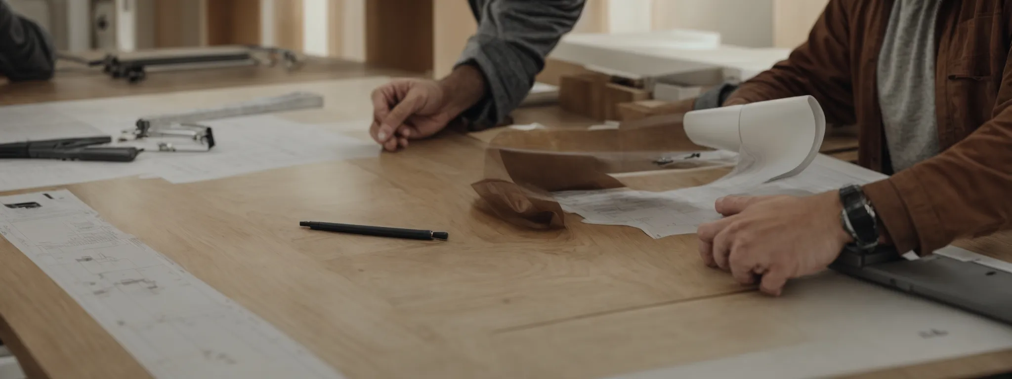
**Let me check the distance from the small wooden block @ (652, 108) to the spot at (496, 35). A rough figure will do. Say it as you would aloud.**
Twenty-two centimetres.

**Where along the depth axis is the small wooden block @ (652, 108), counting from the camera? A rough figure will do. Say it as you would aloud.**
One hundred seventy-two centimetres.

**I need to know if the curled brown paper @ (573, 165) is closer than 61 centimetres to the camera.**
No.

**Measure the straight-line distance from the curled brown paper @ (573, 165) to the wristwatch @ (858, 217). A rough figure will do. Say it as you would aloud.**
Thirty-four centimetres.

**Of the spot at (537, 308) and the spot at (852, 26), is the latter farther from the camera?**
Yes.

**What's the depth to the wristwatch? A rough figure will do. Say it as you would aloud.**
One hundred eighteen centimetres.

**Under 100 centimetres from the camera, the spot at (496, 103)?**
No.

